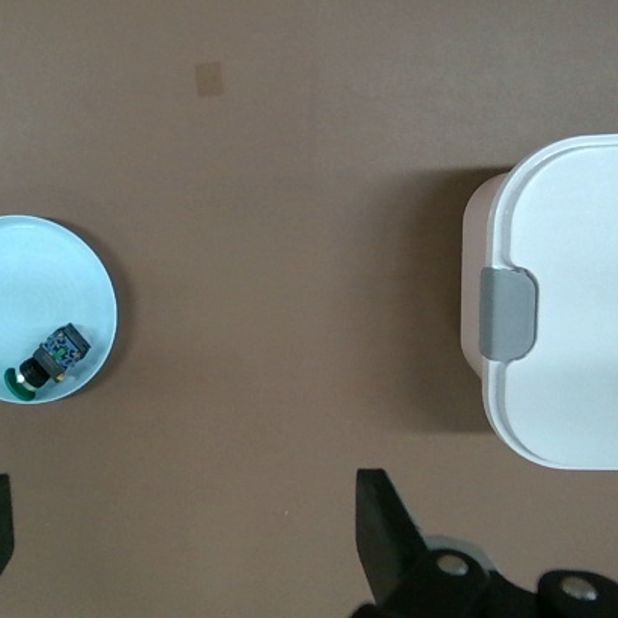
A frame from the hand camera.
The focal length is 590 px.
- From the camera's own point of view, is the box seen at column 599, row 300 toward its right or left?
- Right
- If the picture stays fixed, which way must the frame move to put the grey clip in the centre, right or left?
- Right
